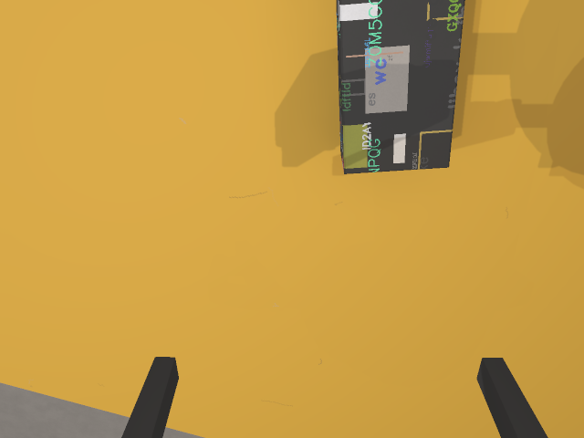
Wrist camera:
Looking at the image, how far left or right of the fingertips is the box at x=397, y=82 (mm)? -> 32 millimeters to the right.
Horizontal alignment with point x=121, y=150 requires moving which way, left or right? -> Left.
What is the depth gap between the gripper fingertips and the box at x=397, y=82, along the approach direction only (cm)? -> 9.0 centimeters.
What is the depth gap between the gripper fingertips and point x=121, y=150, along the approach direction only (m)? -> 0.119 meters.
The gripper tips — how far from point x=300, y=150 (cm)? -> 12.2 centimeters.
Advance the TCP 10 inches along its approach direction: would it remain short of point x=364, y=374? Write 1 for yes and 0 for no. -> 0
